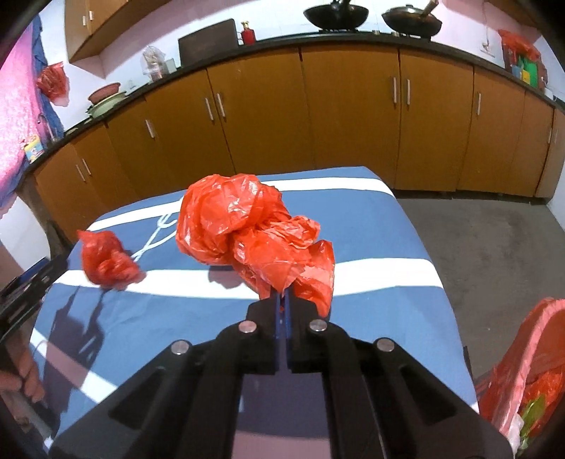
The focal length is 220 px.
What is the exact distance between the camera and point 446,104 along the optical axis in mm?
582

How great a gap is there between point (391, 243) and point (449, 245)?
81.4 centimetres

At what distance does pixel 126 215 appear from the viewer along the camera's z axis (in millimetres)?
310

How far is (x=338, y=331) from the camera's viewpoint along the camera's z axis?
74mm

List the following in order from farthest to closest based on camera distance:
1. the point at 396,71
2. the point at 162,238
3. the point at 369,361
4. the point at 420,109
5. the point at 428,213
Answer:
the point at 428,213, the point at 420,109, the point at 396,71, the point at 162,238, the point at 369,361

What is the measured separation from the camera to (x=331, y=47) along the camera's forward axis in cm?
55.9

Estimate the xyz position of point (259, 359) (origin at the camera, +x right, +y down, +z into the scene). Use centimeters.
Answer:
(-0.8, 4.5, 6.6)

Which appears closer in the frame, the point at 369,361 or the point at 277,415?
the point at 369,361

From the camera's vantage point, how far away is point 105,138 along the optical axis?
0.877 metres

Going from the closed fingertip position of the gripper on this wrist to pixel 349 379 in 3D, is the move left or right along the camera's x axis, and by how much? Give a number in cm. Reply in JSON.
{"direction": "right", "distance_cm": 1.9}

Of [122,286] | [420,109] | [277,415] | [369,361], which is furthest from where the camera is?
[420,109]

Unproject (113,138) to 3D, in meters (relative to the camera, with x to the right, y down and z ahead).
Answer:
(-1.003, -0.547, 0.923)

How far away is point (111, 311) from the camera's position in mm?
165

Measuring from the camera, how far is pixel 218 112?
798mm

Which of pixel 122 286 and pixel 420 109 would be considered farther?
pixel 420 109

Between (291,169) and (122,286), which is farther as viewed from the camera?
(291,169)

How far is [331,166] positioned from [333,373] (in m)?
0.938

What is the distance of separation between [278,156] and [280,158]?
12 mm

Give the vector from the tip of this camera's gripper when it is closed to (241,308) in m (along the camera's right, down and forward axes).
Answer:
(-0.032, 0.023, 0.027)

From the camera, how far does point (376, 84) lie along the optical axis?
622 millimetres

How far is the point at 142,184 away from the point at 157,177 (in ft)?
0.535

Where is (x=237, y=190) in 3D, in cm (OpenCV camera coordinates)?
(-2.6, -2.4, 12.4)

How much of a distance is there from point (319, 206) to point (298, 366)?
0.179 meters

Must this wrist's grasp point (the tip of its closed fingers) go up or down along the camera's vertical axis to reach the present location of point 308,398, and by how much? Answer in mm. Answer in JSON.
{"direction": "down", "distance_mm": 63}

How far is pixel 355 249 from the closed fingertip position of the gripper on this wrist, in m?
0.080

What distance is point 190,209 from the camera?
132 mm

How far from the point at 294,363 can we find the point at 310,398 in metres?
0.064
